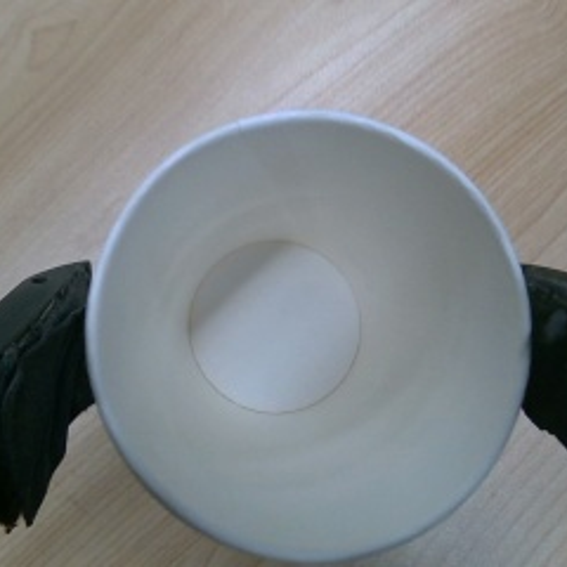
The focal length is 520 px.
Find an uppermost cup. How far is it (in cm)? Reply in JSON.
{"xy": [308, 324], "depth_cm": 15.5}
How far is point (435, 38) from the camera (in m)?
0.170
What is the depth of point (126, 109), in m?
0.167
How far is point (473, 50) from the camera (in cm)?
17.0
